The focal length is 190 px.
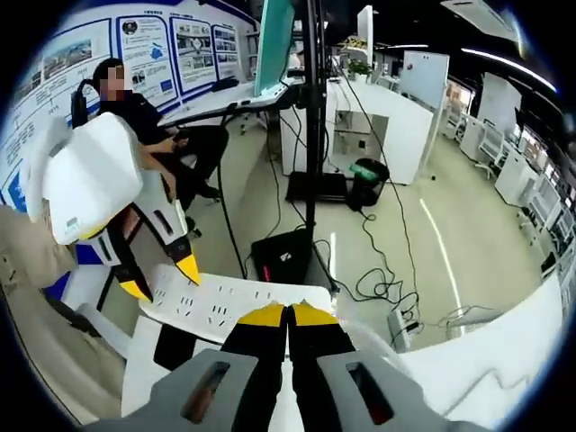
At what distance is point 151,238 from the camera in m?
1.266

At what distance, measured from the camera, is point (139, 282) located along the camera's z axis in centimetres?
15.0

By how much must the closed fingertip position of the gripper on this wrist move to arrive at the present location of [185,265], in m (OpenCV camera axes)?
(-0.111, -0.009, 0.035)

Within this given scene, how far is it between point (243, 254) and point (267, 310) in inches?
42.28

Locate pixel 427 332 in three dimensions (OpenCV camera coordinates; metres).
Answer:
(0.757, 0.613, 0.667)

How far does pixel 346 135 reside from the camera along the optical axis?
7.215ft

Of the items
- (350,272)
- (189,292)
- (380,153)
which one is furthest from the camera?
(380,153)

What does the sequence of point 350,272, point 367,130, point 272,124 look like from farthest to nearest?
point 272,124 > point 367,130 > point 350,272

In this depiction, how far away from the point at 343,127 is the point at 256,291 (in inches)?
107.59

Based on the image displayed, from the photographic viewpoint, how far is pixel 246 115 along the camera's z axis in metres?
3.187

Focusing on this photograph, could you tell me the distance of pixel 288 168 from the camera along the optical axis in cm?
162.3

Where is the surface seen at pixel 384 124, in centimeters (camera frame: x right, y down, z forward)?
(75.0, -72.6, 119.1)

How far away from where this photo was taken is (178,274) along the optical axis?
0.200 metres

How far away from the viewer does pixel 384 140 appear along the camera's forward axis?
4.091 feet

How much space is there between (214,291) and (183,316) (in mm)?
48

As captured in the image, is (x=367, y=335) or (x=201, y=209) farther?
(x=201, y=209)

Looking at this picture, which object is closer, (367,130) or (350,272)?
(350,272)

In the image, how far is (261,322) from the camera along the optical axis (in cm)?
8.2

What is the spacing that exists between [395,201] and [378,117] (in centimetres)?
71.4

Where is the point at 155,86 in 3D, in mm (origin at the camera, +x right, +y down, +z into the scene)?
(-1229, -1228, 1107)

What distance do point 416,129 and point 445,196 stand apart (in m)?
0.811

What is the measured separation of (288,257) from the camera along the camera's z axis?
1.011m

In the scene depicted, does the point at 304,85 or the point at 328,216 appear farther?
the point at 328,216

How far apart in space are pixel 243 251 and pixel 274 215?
1.155ft

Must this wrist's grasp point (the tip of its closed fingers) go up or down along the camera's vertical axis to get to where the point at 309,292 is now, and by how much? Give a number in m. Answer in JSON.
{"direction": "down", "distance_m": 0.021}

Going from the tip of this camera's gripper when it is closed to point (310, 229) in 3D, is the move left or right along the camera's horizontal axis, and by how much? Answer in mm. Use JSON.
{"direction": "right", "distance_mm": 78}

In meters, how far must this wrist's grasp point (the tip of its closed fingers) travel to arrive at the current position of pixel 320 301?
0.060
